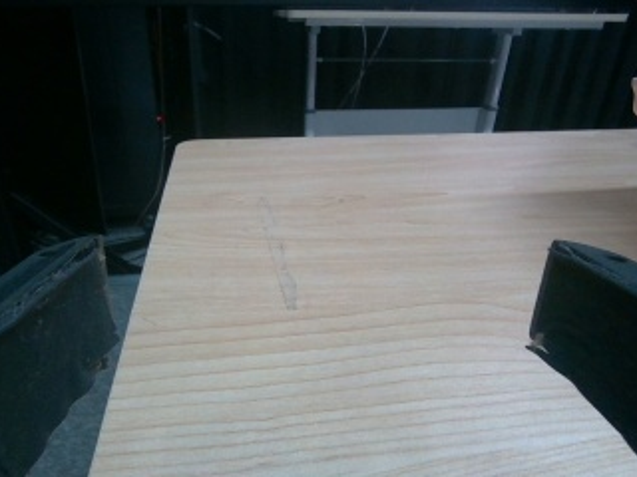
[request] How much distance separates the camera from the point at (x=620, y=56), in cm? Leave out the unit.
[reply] 159.0
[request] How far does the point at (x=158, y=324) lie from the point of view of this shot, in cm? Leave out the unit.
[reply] 20.4
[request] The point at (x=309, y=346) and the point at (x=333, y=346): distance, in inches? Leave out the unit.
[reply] 0.4
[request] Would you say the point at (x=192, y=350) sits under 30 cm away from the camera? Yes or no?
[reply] yes
